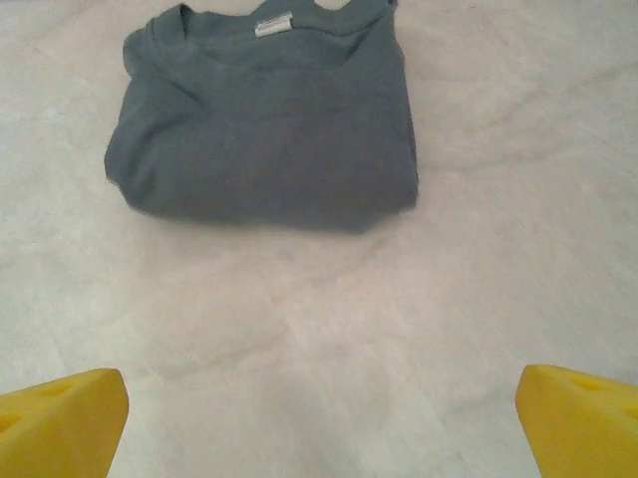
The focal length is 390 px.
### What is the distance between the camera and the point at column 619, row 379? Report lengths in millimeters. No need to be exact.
258 mm

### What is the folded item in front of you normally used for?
Wearing as clothing

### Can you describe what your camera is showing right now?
A folded dark grey shirt lies on a pale, marbled surface, with two yellow gripper fingers at the bottom corners of the view.

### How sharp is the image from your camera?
Slightly soft and grainy

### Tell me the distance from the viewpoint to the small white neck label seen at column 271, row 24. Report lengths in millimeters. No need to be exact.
274 mm

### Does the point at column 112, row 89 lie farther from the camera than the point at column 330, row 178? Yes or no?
yes

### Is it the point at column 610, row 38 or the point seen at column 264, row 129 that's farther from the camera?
the point at column 610, row 38

